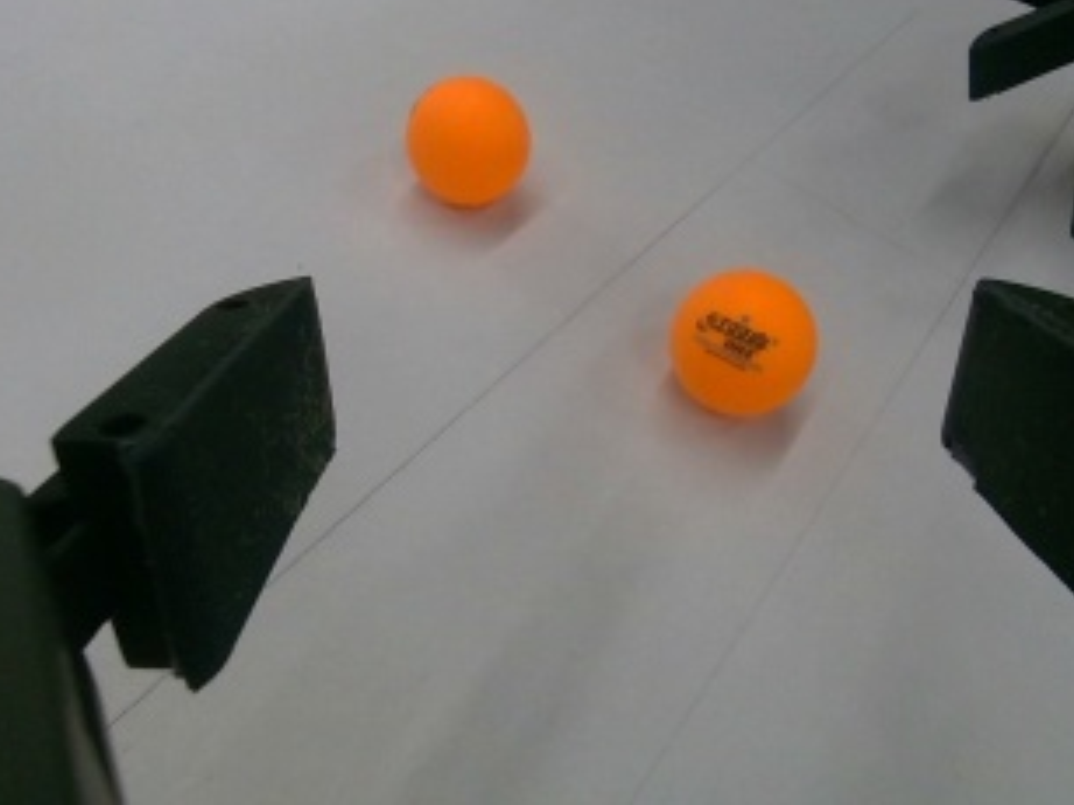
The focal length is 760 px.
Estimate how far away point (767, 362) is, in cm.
19.3
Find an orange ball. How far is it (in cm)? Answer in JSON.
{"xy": [470, 127], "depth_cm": 23.0}
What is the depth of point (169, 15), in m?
0.301
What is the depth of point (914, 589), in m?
0.196
